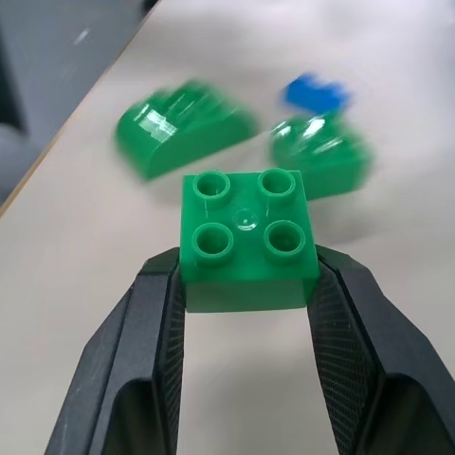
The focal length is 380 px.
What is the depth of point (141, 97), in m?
0.199
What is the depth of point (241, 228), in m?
0.087
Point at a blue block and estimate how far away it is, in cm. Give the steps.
Pixel: (305, 94)
Edges: (287, 85), (346, 105)
Size in pixels = √((346 − 287)² + (105 − 85)²) = 62 px
Real size ≈ 3.2 cm
Depth = focal length × real size / size in pixels = 380 × 3.2 / 62 = 19.6 cm
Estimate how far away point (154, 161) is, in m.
0.158
